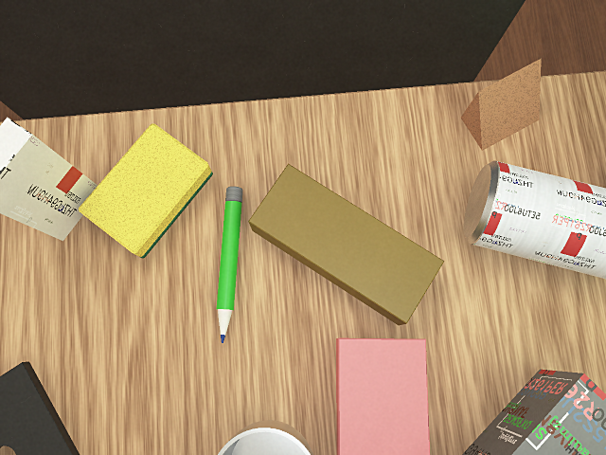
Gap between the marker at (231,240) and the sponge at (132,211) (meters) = 0.02 m
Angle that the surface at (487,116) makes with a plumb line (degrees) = 35 deg
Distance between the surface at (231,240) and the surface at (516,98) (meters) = 0.26 m
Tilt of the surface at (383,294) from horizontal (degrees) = 0 deg
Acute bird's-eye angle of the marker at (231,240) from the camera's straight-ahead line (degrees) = 3 deg
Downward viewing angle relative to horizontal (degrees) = 78 deg
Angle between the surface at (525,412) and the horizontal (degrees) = 90 deg
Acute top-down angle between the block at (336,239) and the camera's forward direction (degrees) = 57 deg
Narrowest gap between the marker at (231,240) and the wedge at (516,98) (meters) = 0.20 m
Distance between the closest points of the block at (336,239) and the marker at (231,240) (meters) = 0.01 m
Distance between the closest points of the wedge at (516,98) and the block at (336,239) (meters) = 0.11 m
